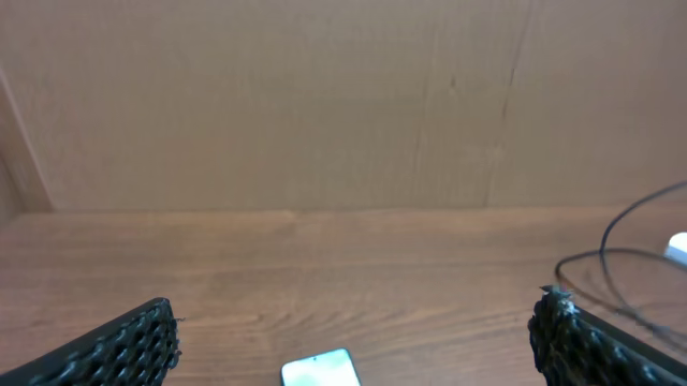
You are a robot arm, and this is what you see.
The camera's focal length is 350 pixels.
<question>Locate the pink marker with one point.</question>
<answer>There isn't a pink marker in this view.</answer>
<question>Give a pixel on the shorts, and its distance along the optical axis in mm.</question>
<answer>I can't see the shorts here.</answer>
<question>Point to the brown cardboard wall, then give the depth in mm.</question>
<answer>x=321, y=97, 573mm</answer>
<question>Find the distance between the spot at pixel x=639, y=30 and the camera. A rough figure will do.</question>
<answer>Somewhere near 550mm.</answer>
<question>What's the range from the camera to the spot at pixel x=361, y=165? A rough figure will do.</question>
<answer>Around 631mm.</answer>
